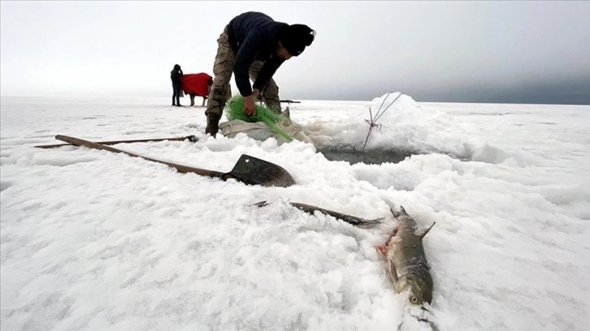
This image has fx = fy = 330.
Could you estimate how far the large fish on snow at 408,260 is from the camera, in meters? Roughly is fine. Digits only.
0.92
Given the wooden shovel handle at 112,149 and the shovel at 239,170, return the one farther from the camera.
wooden shovel handle
Can you measure the large fish on snow at 408,260 to the shovel at 239,170, in meters? Roughly is fine. Digits only.
0.81
Roughly how far is point 419,281 from the wooden shovel handle at 112,149 in the actual scene, in meters? Roughly is fine. Digits only.
1.65
From this vantage point, how far off is point 419,281, in meters? Roughly is fine. Digits only.
0.86
